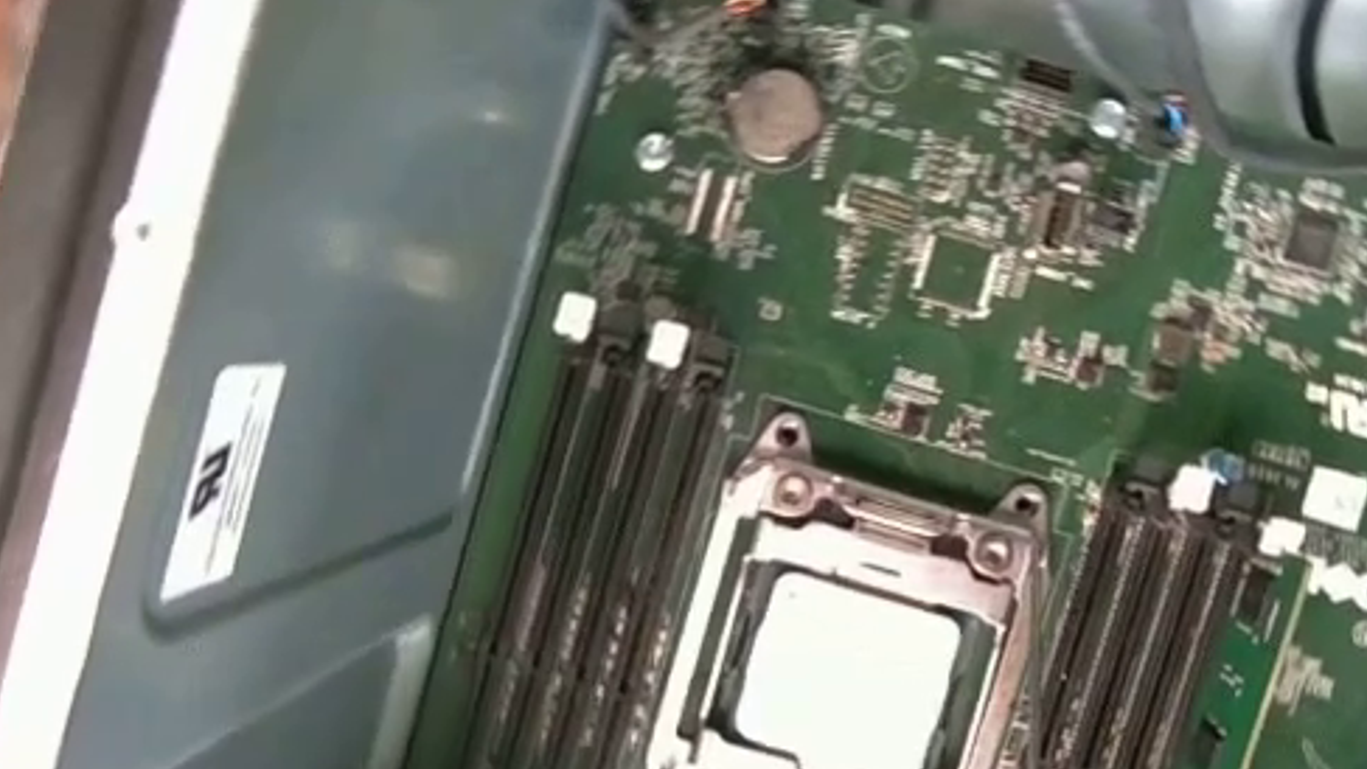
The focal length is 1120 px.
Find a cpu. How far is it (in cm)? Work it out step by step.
Position in the image: (854, 672)
Edge pixels: (744, 657), (941, 715)
Apparent span = sqrt((941 - 744)^2 + (715 - 657)^2) = 205 px
Real span: about 4.5 cm
Distance = focal length * real span / apparent span = 1120 * 4.5 / 205 = 24.6 cm
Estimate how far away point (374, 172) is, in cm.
15.9
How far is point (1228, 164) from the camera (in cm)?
24.7
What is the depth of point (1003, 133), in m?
0.248
